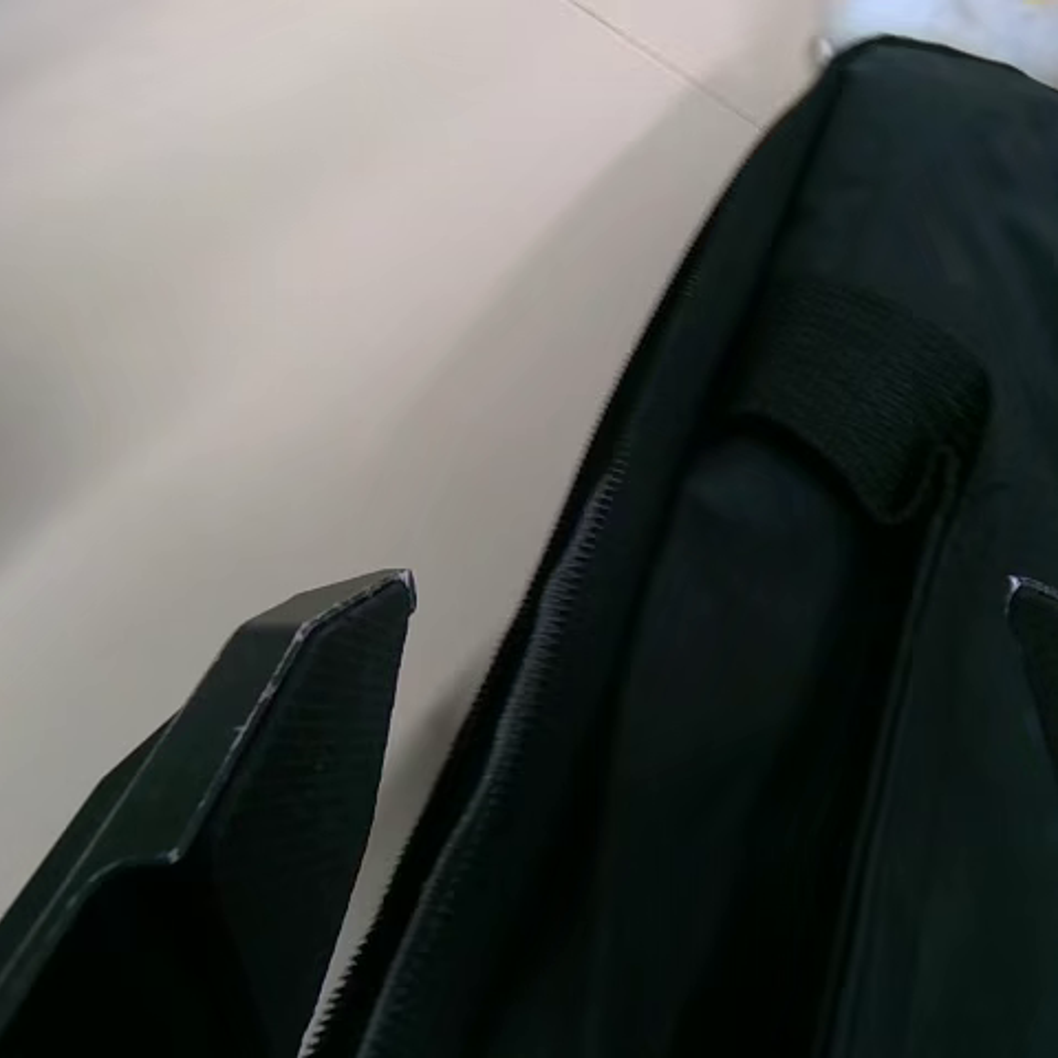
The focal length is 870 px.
gripper opening for the handle strap at pixel (862, 397):
4.5 centimeters
depth to the handle strap at pixel (862, 397):
15.0 centimeters
